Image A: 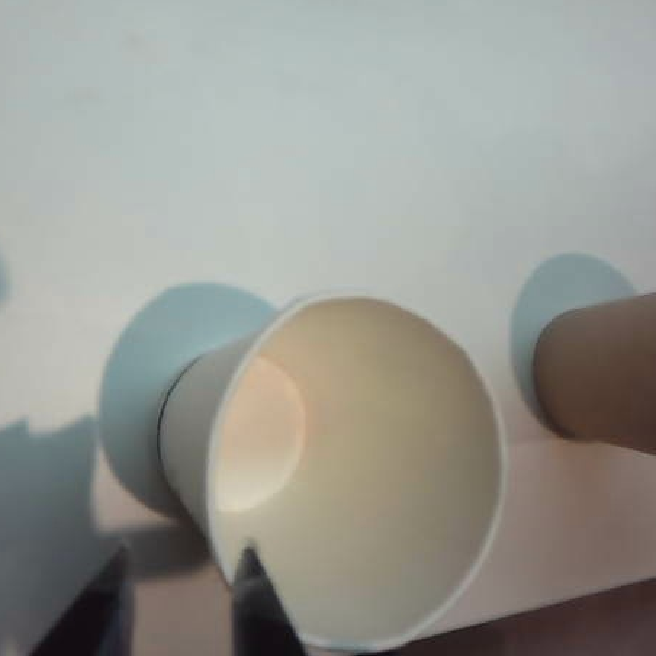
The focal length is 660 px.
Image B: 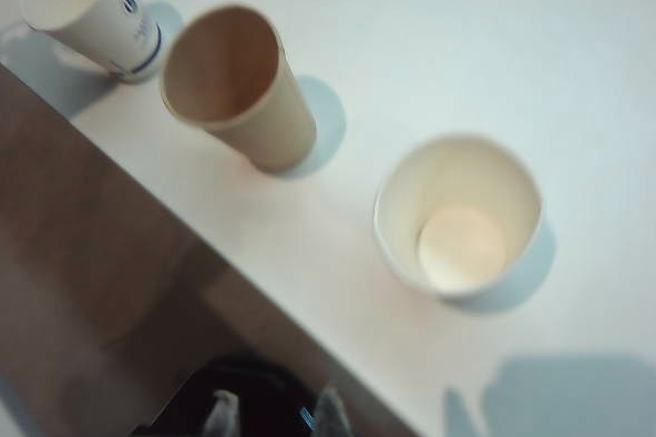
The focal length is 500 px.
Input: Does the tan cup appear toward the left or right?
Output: left
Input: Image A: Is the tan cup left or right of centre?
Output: right
